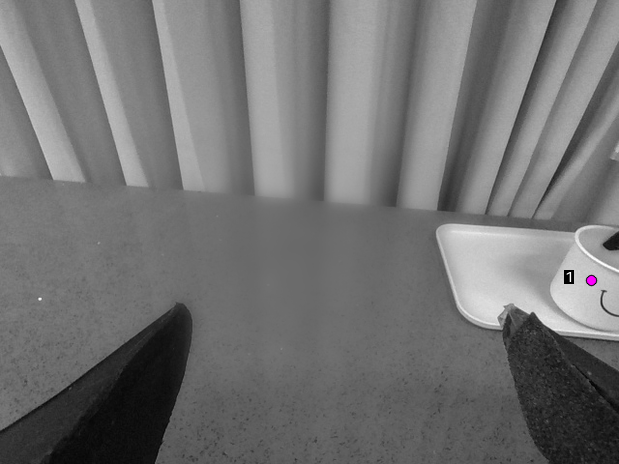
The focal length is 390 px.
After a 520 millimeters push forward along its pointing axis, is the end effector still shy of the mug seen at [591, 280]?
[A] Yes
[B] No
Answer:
[B] No
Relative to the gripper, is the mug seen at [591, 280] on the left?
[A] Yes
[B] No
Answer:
[B] No
